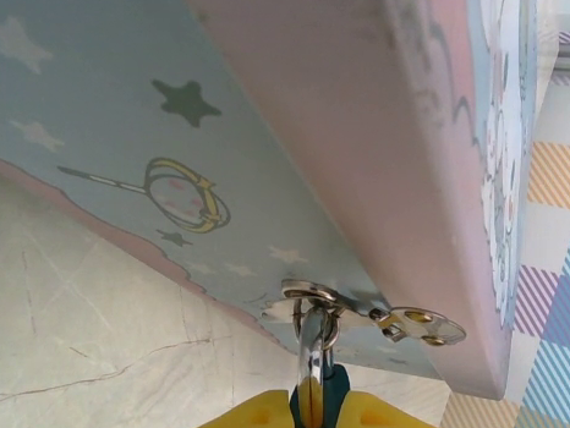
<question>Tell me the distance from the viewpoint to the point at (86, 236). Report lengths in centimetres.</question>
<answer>12.9</answer>
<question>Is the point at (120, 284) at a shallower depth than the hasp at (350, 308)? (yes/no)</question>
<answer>No</answer>
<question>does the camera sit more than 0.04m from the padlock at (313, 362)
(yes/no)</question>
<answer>Yes</answer>
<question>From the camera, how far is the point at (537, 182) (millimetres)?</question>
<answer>652</answer>
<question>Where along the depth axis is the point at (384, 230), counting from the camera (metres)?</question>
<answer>0.064</answer>
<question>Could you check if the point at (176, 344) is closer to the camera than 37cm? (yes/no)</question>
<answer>Yes</answer>
